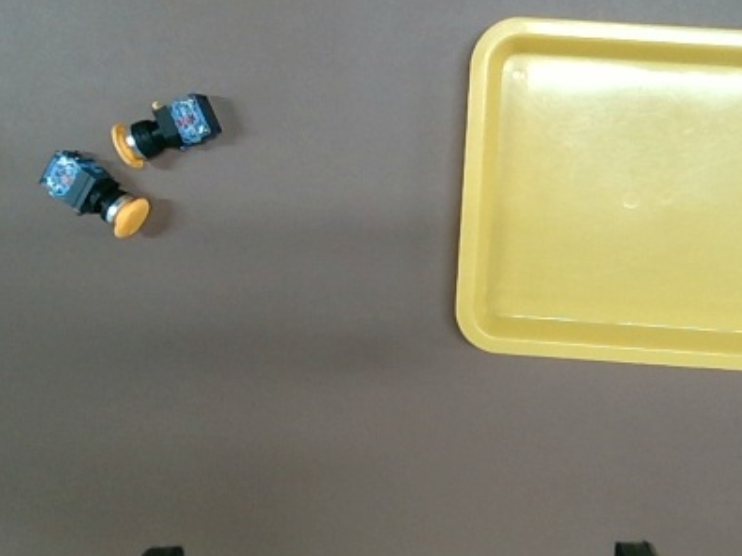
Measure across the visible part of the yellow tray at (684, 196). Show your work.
Physical size ≈ 26.4 cm
Edges: (673, 364), (695, 29)
Apparent size = √((695 − 673)² + (364 − 29)²) = 336 px
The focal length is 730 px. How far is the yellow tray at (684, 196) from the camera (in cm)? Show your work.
Depth = focal length × physical size / apparent size = 730 × 26.4 / 336 = 57.4 cm
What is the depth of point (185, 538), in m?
0.690
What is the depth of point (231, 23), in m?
0.578
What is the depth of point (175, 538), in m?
0.691
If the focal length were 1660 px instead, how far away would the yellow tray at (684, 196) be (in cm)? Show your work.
Depth = focal length × physical size / apparent size = 1660 × 26.4 / 336 = 130.4 cm
